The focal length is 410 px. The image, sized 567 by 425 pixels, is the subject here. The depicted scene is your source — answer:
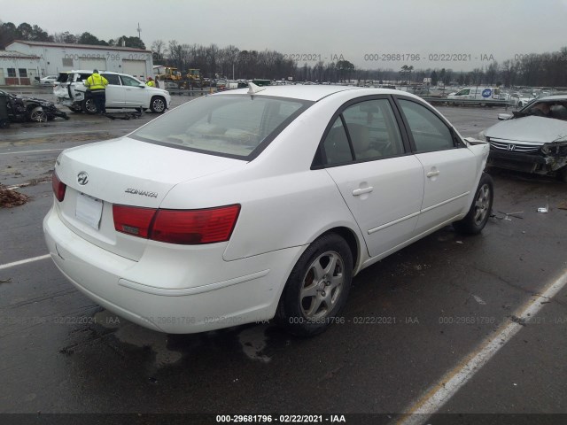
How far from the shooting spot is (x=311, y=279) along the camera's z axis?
2.77 meters

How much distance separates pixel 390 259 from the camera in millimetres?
4191

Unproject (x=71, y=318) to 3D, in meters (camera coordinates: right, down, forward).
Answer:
(-1.56, 0.78, 3.02)

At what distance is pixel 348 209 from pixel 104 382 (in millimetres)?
1844

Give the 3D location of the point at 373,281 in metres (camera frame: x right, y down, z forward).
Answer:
(0.82, 0.63, 3.75)

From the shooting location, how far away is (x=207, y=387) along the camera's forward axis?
2395mm

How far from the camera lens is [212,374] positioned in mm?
2502

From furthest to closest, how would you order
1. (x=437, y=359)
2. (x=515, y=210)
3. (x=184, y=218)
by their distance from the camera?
1. (x=515, y=210)
2. (x=437, y=359)
3. (x=184, y=218)

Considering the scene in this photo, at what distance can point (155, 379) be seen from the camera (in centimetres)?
244

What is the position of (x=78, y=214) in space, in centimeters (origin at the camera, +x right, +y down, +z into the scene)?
(-126, 1, 253)

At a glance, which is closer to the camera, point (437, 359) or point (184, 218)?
point (184, 218)

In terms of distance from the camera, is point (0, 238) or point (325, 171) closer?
point (325, 171)

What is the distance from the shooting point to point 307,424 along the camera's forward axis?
86.1 inches

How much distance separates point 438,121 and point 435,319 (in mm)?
1958

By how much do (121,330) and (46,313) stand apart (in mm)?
651

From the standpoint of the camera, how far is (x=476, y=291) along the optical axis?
11.8ft

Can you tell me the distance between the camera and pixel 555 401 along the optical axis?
2.35m

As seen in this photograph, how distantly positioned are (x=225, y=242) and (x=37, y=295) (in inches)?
83.2

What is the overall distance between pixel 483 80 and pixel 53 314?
71528 mm

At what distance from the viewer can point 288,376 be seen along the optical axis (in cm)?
250

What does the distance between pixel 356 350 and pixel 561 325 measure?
1.65m

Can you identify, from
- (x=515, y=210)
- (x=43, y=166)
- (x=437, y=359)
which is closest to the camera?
(x=437, y=359)

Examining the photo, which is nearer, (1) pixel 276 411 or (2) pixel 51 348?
(1) pixel 276 411
